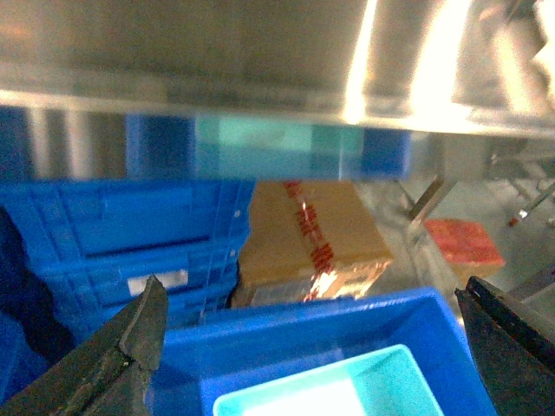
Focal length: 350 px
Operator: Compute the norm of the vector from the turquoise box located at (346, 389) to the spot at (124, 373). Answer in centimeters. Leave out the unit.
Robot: 61.4
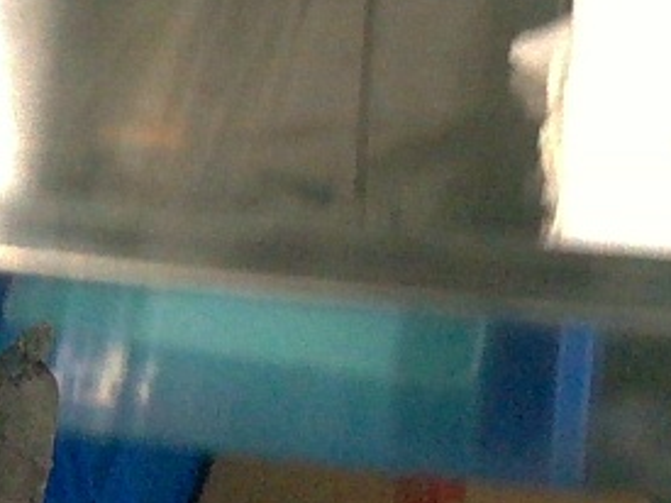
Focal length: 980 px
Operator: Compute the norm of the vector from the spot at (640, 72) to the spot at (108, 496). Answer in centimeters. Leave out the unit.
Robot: 50.9
